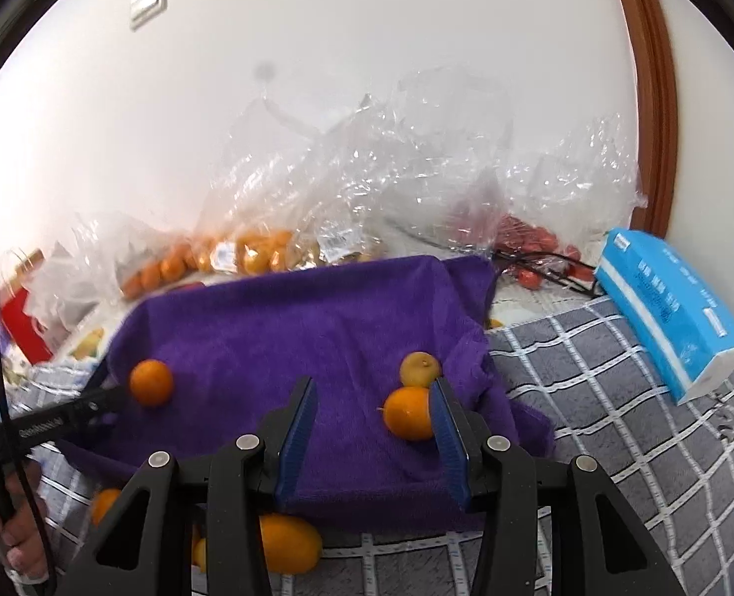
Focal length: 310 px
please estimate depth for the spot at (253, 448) 71 millimeters
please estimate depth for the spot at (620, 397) 141 millimeters
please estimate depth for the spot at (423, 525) 109 millimeters
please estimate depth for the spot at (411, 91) 174 millimeters
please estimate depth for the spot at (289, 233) 371 millimeters
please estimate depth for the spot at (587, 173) 275 millimeters
